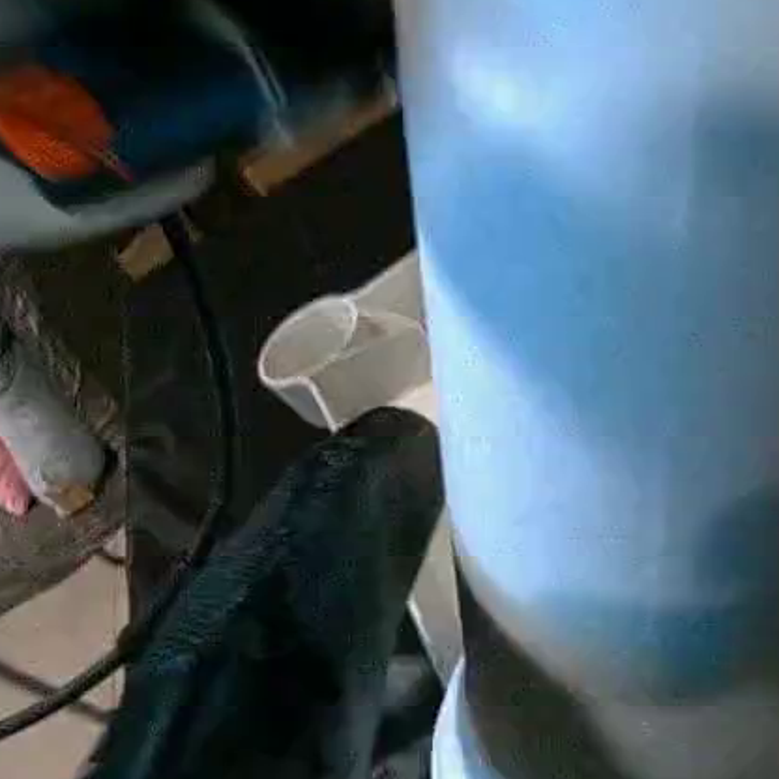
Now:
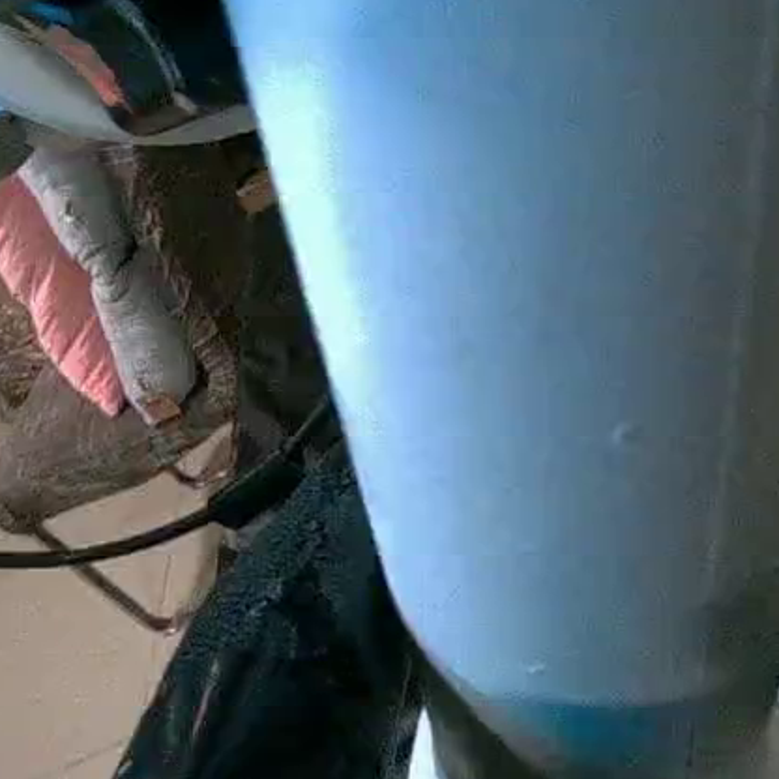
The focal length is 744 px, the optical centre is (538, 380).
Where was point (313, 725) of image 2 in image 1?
on the gripper
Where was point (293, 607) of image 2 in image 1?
on the gripper
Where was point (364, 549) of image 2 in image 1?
on the gripper
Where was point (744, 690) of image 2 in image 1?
on the gripper
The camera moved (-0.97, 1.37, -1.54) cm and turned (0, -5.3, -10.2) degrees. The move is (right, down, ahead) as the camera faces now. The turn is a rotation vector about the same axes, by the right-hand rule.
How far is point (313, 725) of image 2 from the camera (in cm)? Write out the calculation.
In image 1: it moves with the camera, so can't triangulate
Depth ≈ 6.4 cm
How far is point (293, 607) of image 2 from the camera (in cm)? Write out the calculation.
In image 1: it moves with the camera, so can't triangulate
Depth ≈ 6.5 cm
